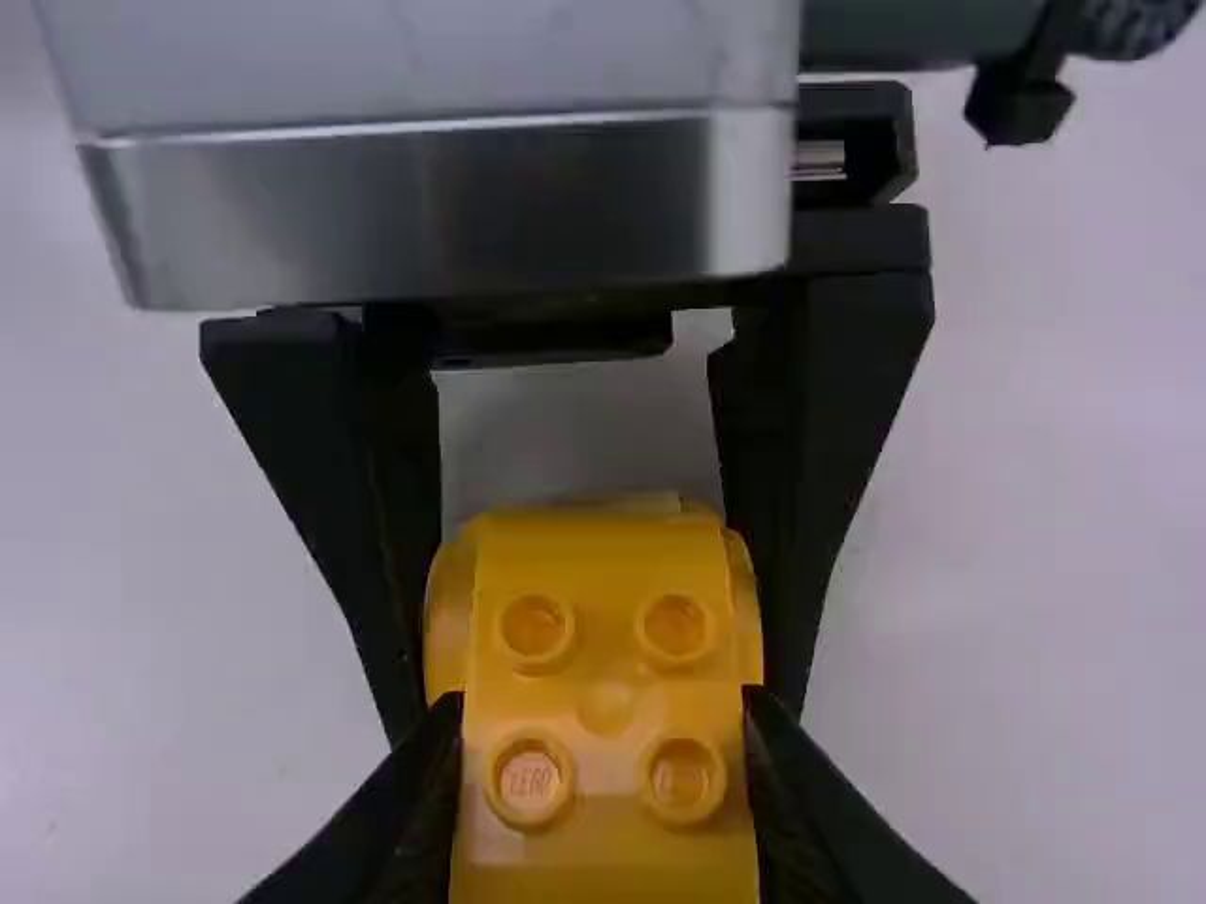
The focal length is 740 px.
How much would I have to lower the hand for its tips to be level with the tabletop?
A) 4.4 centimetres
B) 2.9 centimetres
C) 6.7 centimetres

A

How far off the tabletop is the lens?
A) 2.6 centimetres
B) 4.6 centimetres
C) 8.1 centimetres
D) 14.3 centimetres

D

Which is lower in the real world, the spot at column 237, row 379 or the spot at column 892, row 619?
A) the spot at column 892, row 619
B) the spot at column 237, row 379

A

